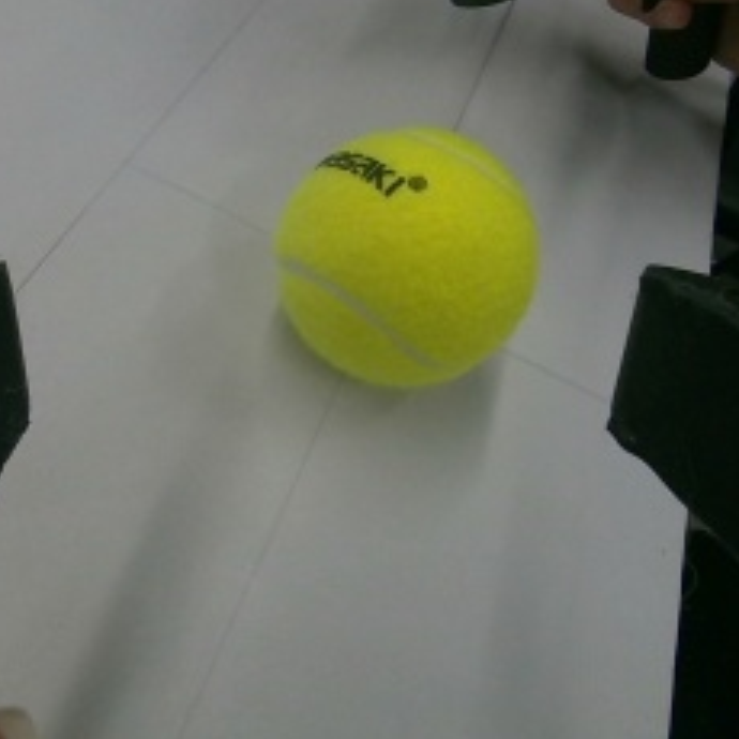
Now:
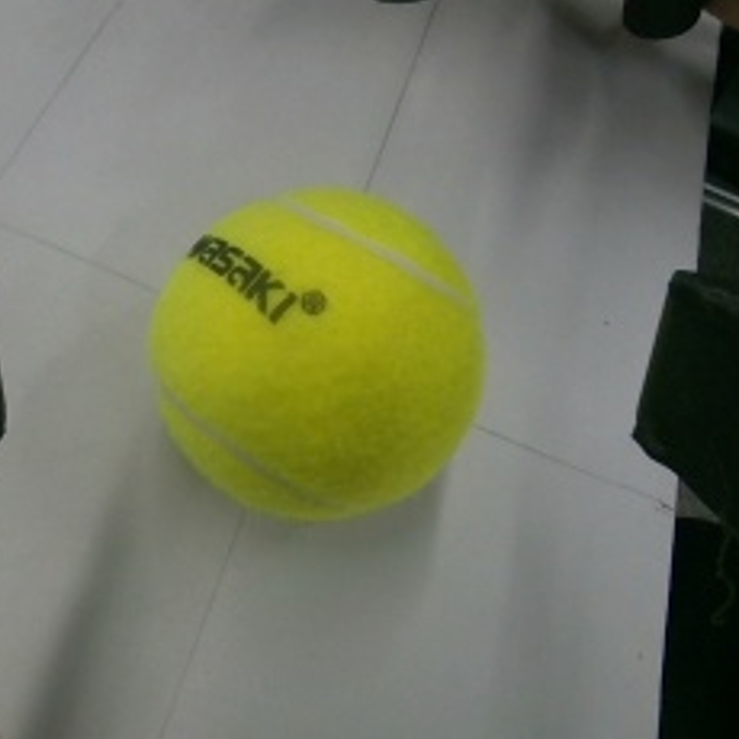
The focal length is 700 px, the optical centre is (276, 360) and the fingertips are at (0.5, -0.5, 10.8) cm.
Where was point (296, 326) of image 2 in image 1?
[405, 197]
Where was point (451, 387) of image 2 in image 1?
[515, 259]
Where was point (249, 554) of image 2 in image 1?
[339, 424]
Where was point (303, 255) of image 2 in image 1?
[410, 154]
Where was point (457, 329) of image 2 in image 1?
[520, 219]
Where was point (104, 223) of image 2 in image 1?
[226, 179]
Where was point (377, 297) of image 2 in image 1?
[463, 184]
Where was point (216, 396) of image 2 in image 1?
[339, 252]
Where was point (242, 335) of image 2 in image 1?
[362, 205]
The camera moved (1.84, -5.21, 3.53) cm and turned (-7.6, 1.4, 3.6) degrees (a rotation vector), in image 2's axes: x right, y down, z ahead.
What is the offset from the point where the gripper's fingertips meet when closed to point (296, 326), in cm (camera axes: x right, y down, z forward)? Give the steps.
Match in image 1: (405, 197)
Lens distortion: small
With the camera's turn undone = (405, 197) rotated by (7.6, -1.4, -3.6) degrees = (379, 89)
Parallax in y = 89 - 326 = -237 px
Pixels from centre = 89 - 360 = -271 px
Depth = (focal length · move down - pixels from centre · move ahead) / parallax = (700 · (-5.21) - (-271) · 3.53) / (-237) = (-3647 - (-956.63)) / (-237) = -2690.37 / (-237) = 11.4 cm
Right of the camera = (x - centre x) · depth / focal length = (296 - 276) · 11.4 / 700 = 0.3 cm
Down from the camera = (y - centre y) · depth / focal length = (326 - 360) · 11.4 / 700 = -0.6 cm
From the fingertips = (right, down, depth) - fingertips = (0.3, -0.6, 11.4) - (0.5, -0.5, 10.8) = (-0.2, -0.1, 0.6) cm
Between the fingers? maybe
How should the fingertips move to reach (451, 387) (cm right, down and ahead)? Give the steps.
Match in image 1: (515, 259)
Lens distortion: small
With the camera's turn undone = (515, 259) rotated by (7.6, -1.4, -3.6) degrees = (493, 148)
Parallax in y = 148 - 387 = -239 px
Pixels from centre = 148 - 360 = -212 px
Depth = (focal length · move down - pixels from centre · move ahead) / parallax = (700 · (-5.21) - (-212) · 3.53) / (-239) = (-3647 - (-748.36)) / (-239) = -2898.64 / (-239) = 12.1 cm
Right of the camera = (x - centre x) · depth / focal length = (451 - 276) · 12.1 / 700 = 3.0 cm
Down from the camera = (y - centre y) · depth / focal length = (387 - 360) · 12.1 / 700 = 0.5 cm
From the fingertips = (right, down, depth) - fingertips = (3.0, 0.5, 12.1) - (0.5, -0.5, 10.8) = (2.5, 1.0, 1.3) cm
Between the fingers? maybe
